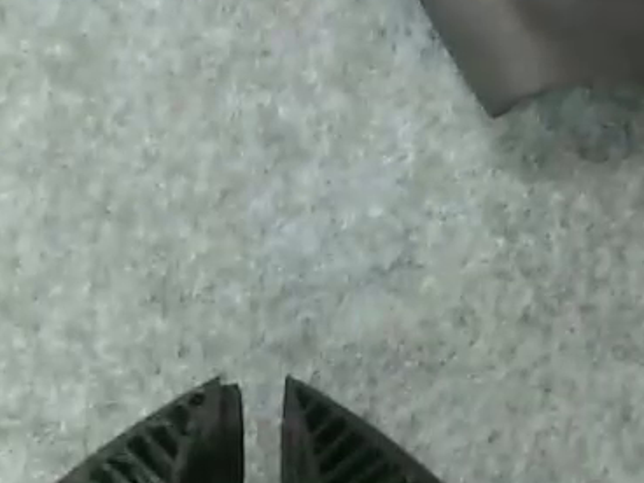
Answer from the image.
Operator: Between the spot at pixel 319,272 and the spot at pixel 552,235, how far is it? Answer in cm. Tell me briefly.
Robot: About 4.2 centimeters.
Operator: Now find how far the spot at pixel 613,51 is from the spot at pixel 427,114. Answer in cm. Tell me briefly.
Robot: Around 3.1 centimeters, point to point.
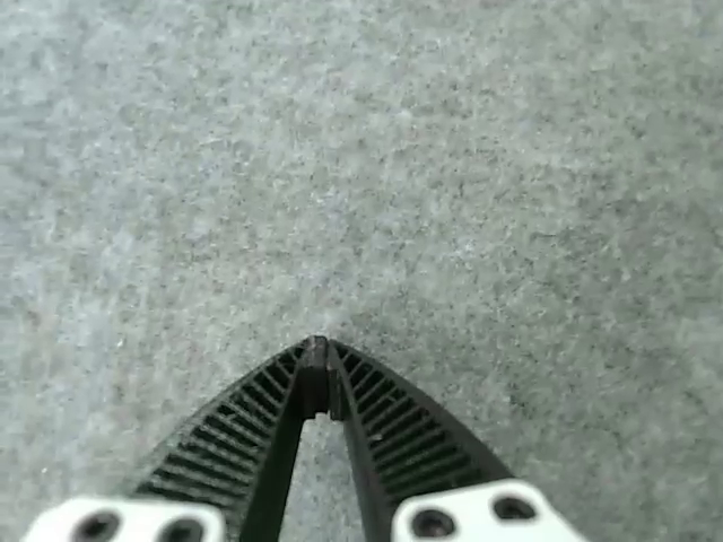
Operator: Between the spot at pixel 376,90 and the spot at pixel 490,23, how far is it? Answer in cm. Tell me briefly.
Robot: About 3.6 centimeters.
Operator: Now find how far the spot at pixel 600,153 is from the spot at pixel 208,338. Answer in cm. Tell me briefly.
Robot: Around 11.4 centimeters, point to point.
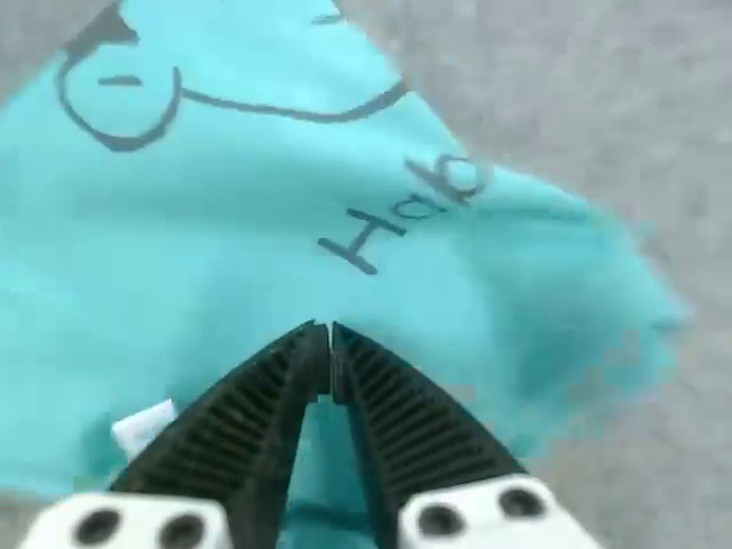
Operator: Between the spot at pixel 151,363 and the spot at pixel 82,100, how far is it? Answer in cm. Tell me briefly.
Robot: About 7.1 centimeters.
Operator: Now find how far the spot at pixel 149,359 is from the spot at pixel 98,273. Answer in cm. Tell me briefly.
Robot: Around 2.6 centimeters, point to point.
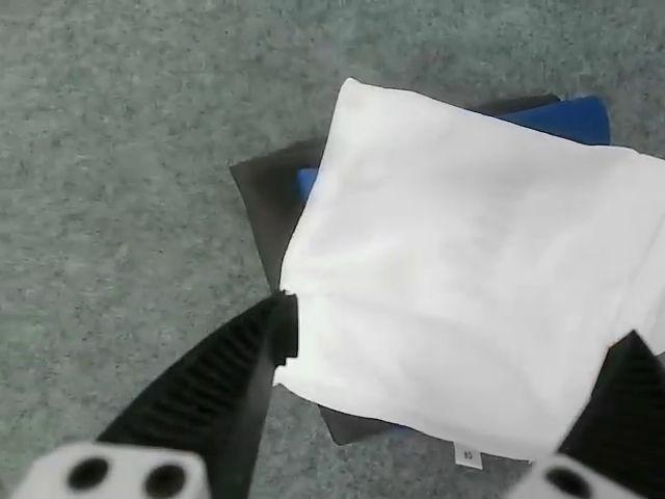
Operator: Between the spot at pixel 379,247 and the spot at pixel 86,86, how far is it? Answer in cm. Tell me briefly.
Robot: About 18.2 centimeters.
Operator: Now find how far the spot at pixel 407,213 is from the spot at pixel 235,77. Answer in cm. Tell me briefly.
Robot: Around 12.5 centimeters, point to point.
